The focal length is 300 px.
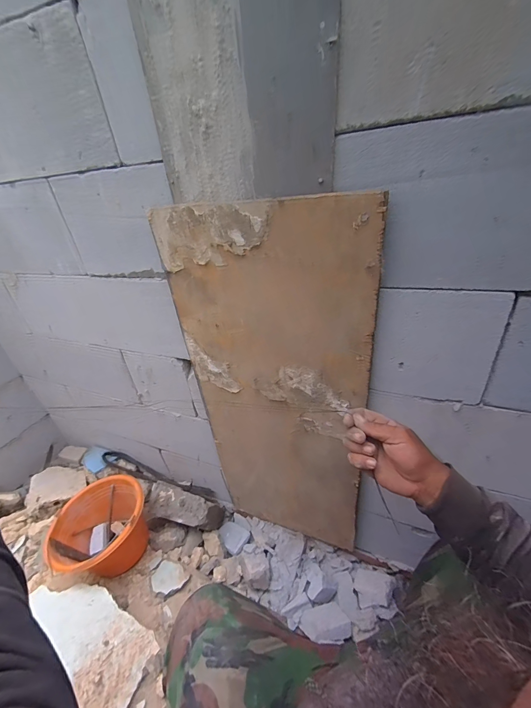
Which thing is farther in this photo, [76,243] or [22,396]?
[22,396]

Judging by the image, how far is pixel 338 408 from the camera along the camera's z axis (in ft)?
1.97

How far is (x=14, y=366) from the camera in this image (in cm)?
112.5

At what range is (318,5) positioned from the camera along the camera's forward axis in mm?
319

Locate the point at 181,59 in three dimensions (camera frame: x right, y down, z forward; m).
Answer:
(-0.110, -0.387, 0.397)

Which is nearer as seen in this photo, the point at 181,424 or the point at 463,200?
the point at 463,200

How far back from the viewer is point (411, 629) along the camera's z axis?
48.9 centimetres

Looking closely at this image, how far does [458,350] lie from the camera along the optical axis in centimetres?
47.5

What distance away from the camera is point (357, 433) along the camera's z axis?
1.478ft

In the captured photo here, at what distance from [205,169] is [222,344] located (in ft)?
1.04

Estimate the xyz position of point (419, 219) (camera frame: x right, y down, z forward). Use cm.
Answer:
(20.1, -17.5, 39.3)

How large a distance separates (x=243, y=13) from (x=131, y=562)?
1.20 metres

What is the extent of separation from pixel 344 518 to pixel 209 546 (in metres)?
0.44

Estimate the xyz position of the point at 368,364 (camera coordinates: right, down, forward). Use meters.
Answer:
(0.180, 0.018, 0.527)

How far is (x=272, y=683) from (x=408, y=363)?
1.782ft

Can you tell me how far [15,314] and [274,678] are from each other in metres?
1.11

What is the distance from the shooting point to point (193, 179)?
478 millimetres

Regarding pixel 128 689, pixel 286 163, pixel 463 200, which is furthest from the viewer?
pixel 128 689

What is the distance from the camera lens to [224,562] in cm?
88.8

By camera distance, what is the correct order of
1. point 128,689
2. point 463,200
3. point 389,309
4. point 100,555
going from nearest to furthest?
point 463,200 < point 389,309 < point 128,689 < point 100,555

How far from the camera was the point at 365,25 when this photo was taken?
320mm

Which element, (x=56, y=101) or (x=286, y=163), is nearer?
(x=286, y=163)

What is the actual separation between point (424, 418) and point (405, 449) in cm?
18.2
